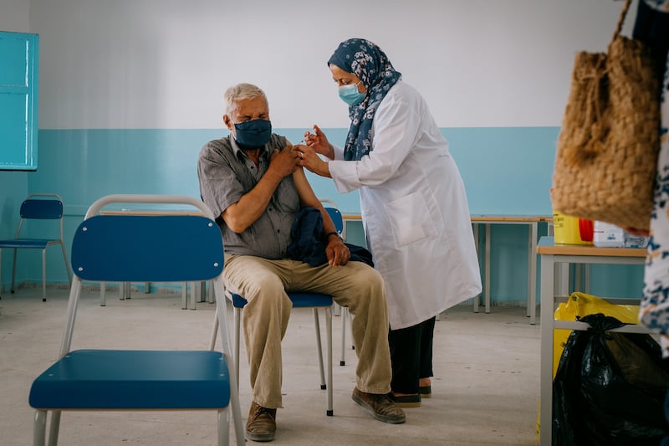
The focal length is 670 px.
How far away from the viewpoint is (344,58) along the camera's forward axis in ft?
8.53

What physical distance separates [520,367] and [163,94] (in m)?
3.85

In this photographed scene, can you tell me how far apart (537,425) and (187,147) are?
417 centimetres

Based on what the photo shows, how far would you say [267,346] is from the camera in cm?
214

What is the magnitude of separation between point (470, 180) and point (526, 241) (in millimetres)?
632

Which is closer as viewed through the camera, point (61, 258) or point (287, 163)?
point (287, 163)

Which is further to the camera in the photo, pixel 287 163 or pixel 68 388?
pixel 287 163

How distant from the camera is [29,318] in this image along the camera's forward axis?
14.4 feet

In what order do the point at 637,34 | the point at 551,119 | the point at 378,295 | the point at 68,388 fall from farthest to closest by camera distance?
the point at 551,119 > the point at 378,295 > the point at 68,388 > the point at 637,34

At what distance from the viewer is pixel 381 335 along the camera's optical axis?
233 centimetres

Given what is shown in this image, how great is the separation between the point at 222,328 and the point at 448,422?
3.70ft

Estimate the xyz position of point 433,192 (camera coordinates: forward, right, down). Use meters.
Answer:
(2.57, 0.38, -0.12)

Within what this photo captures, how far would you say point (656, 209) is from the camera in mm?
816

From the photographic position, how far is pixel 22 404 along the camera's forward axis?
2561 millimetres

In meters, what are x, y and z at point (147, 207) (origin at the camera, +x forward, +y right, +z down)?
(5.78, -1.61, -0.14)

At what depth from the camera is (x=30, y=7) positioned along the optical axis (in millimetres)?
5863

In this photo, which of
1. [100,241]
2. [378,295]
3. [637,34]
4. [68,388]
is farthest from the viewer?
[378,295]

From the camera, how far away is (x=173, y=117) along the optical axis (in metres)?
5.70

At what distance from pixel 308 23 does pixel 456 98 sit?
1.34 meters

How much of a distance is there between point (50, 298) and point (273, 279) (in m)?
3.75

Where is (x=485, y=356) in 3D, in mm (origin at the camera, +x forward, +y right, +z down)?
(3492, 786, 696)

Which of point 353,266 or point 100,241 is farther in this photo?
point 353,266

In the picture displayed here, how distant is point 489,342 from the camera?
387cm
